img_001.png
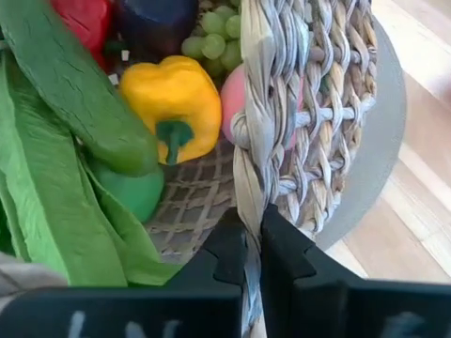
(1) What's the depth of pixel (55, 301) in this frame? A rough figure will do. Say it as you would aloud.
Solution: Three centimetres.
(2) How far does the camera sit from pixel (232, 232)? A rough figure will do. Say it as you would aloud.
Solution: Eight centimetres.
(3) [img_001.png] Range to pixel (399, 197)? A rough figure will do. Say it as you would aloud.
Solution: Twenty-four centimetres.
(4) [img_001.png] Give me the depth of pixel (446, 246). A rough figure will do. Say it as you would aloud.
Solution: Twenty-two centimetres.
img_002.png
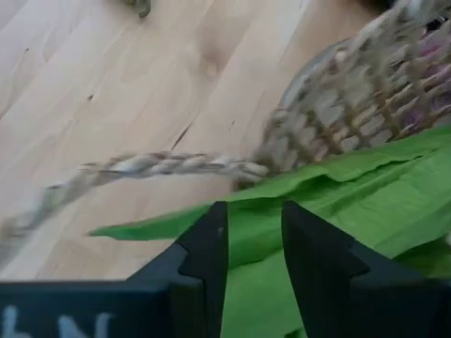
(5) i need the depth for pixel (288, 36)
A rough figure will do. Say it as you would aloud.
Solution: Thirty-two centimetres.
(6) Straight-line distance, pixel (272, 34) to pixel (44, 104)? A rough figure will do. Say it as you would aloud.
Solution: Twenty-three centimetres.
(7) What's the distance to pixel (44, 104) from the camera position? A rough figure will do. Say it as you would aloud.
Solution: Twenty-five centimetres.
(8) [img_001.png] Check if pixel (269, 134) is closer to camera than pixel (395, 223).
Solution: Yes.
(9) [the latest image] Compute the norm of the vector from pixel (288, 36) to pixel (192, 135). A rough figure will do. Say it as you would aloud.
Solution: Sixteen centimetres.
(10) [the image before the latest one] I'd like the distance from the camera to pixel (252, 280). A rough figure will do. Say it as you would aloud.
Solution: Nine centimetres.
